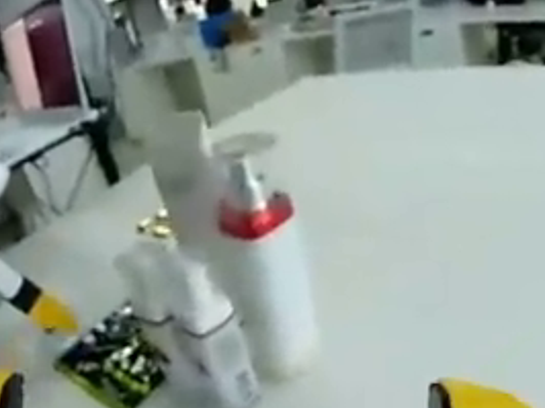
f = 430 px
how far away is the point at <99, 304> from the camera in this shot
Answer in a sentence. The point at <99, 304> has a depth from the camera of 40.6 cm.
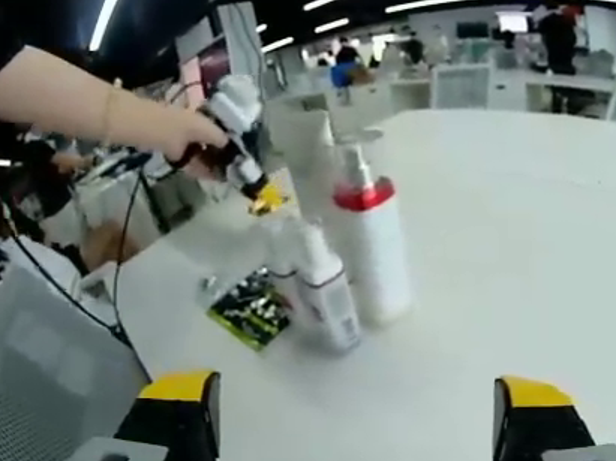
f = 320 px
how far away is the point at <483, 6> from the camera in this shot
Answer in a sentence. The point at <483, 6> has a depth from the camera of 347.4 cm.
